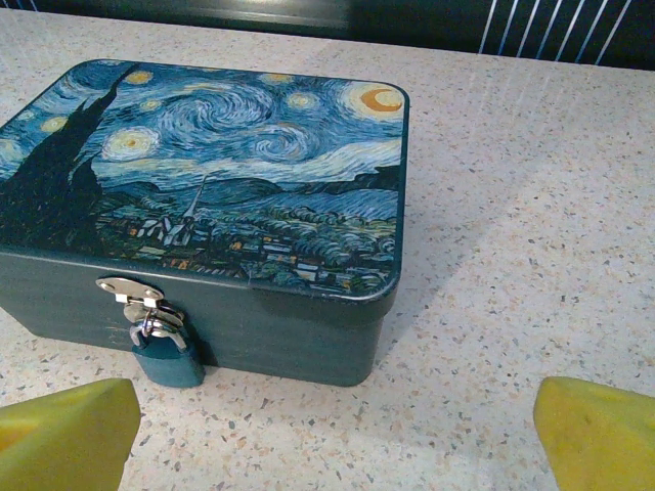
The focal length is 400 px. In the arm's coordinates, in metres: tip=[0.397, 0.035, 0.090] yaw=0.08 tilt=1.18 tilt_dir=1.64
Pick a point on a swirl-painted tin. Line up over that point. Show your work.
Swirl-painted tin: pixel (225, 194)
Where the gripper would land: (328, 478)
Error right in the picture ≈ -0.038 m
Error up in the picture ≈ 0.075 m
Picture right, in the arm's axes = (cos(yaw), sin(yaw)) = (cos(0.08), sin(0.08)) = (0.997, 0.080)
Picture up, in the arm's axes = (-sin(yaw), cos(yaw)) = (-0.080, 0.997)
Move = error right · picture right + error up · picture up = -0.038 · (0.997, 0.080) + 0.075 · (-0.080, 0.997) = (-0.044, 0.072) m
New position = tip + move = (0.397, 0.035) + (-0.044, 0.072) = (0.353, 0.107) m
Distance to move = √((-0.044)² + 0.072²) = 0.084 m
Lined up already (within 0.02 m)? 0.084 ≥ 0.02, so no
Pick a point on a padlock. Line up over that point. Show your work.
Padlock: pixel (164, 347)
Where the gripper would land: (328, 478)
Error right in the picture ≈ -0.065 m
Error up in the picture ≈ 0.040 m
Picture right, in the arm's axes = (cos(yaw), sin(yaw)) = (cos(0.08), sin(0.08)) = (0.997, 0.080)
Picture up, in the arm's axes = (-sin(yaw), cos(yaw)) = (-0.080, 0.997)
Move = error right · picture right + error up · picture up = -0.065 · (0.997, 0.080) + 0.040 · (-0.080, 0.997) = (-0.068, 0.035) m
New position = tip + move = (0.397, 0.035) + (-0.068, 0.035) = (0.329, 0.070) m
Distance to move = √((-0.068)² + 0.035²) = 0.076 m
Lined up already (within 0.02 m)? 0.076 ≥ 0.02, so no
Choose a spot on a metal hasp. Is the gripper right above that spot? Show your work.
Metal hasp: pixel (130, 292)
Where the gripper would land: (328, 478)
Error right in the picture ≈ -0.066 m
Error up in the picture ≈ 0.041 m
Picture right, in the arm's axes = (cos(yaw), sin(yaw)) = (cos(0.08), sin(0.08)) = (0.997, 0.080)
Picture up, in the arm's axes = (-sin(yaw), cos(yaw)) = (-0.080, 0.997)
Move = error right · picture right + error up · picture up = -0.066 · (0.997, 0.080) + 0.041 · (-0.080, 0.997) = (-0.069, 0.036) m
New position = tip + move = (0.397, 0.035) + (-0.069, 0.036) = (0.328, 0.071) m
Distance to move = √((-0.069)² + 0.036²) = 0.078 m
Lined up (within 0.02 m)? 0.078 ≥ 0.02, so no
